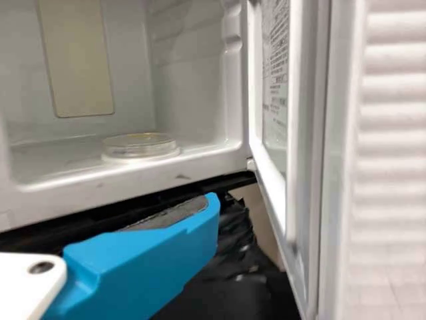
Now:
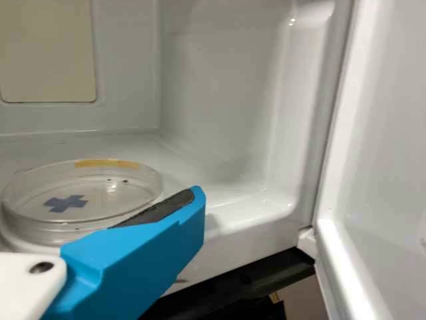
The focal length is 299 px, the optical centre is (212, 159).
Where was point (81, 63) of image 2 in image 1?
[103, 89]
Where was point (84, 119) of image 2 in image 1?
[107, 126]
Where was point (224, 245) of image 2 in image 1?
[207, 162]
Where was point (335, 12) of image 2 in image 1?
[242, 45]
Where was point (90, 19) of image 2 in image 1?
[107, 61]
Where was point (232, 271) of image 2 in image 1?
[213, 178]
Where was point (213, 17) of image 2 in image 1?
[185, 53]
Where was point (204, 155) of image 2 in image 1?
[189, 134]
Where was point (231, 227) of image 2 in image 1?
[209, 153]
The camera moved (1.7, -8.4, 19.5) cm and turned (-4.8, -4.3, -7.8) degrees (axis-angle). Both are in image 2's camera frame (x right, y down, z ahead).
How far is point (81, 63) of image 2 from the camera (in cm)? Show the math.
Same point in image 1: (103, 89)
Lens distortion: small
Corrected for the turn = (103, 89) rotated by (4.8, 4.3, 7.8) degrees = (137, 51)
Disparity in x = 137 - 81 = 56 px
Pixels from centre = 137 - 212 = -75 px
Depth = (focal length * move right - pixels from centre * move ahead) / disparity = (299 * 1.7 - (-75) * 19.5) / 56 = (508.3 - (-1462.5)) / 56 = 1970.8 / 56 = 35.2 cm
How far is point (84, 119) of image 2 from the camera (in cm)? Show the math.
Same point in image 1: (107, 126)
Lens distortion: small
Corrected for the turn = (107, 126) rotated by (4.8, 4.3, 7.8) degrees = (137, 89)
Disparity in x = 137 - 84 = 53 px
Pixels from centre = 137 - 212 = -75 px
Depth = (focal length * move right - pixels from centre * move ahead) / disparity = (299 * 1.7 - (-75) * 19.5) / 53 = (508.3 - (-1462.5)) / 53 = 1970.8 / 53 = 37.2 cm
